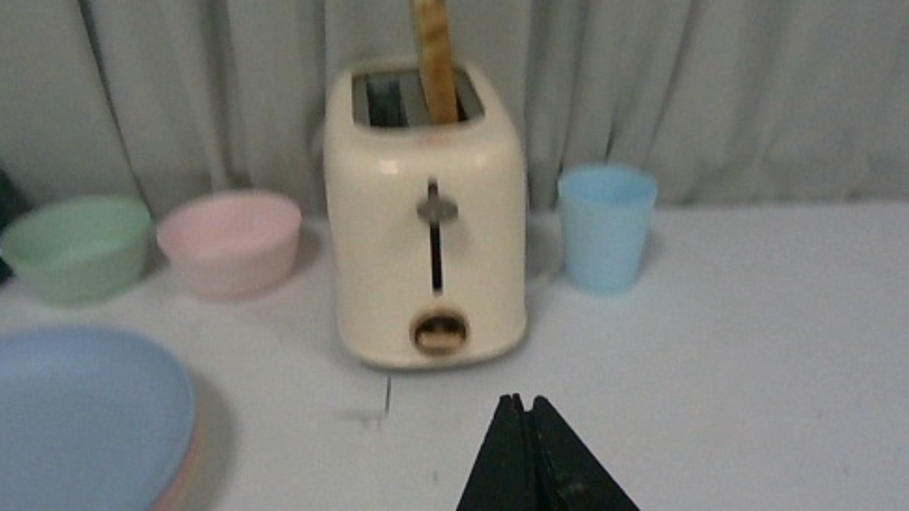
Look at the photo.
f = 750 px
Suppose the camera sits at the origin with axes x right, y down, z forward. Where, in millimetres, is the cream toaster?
(-4, -27, 440)
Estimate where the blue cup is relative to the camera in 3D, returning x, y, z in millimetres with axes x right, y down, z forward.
(130, 1, 575)
